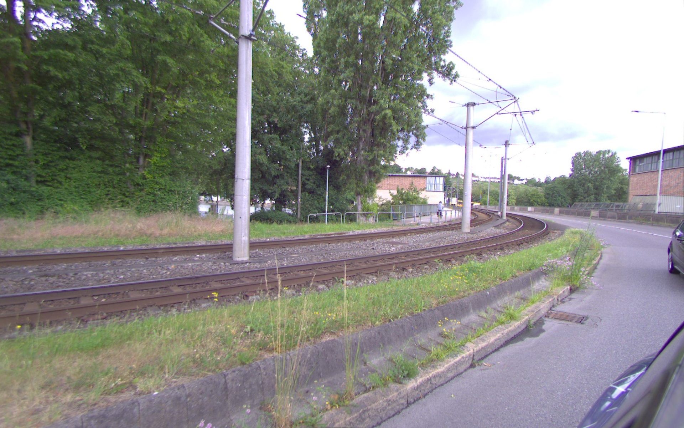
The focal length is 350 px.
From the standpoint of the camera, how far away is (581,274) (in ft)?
22.8

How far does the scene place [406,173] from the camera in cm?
5724

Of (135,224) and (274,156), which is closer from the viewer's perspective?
(135,224)

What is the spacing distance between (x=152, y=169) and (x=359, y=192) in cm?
1337

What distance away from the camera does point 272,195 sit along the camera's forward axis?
88.9 feet

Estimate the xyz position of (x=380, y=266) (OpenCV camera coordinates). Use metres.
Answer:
(0.96, 1.22, 7.91)

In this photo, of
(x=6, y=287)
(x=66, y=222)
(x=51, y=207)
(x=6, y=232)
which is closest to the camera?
(x=6, y=287)

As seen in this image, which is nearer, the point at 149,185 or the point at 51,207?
the point at 51,207

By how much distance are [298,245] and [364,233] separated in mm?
5885

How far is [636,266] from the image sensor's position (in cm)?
982

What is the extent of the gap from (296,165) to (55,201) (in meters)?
16.0

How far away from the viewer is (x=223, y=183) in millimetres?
51689

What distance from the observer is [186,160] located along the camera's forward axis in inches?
677

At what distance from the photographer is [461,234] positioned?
16383 mm

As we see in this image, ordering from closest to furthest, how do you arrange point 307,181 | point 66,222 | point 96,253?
point 96,253 → point 66,222 → point 307,181

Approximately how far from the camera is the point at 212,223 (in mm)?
14266

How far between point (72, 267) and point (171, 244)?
14.8 ft

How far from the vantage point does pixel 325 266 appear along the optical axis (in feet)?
28.5

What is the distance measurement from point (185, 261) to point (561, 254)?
924 cm

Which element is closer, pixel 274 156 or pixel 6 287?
pixel 6 287

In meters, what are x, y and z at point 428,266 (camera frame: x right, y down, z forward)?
(2.14, 1.29, 8.31)

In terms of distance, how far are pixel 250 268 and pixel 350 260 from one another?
294 centimetres

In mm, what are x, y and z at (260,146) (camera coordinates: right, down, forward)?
(-5494, -4324, 25220)
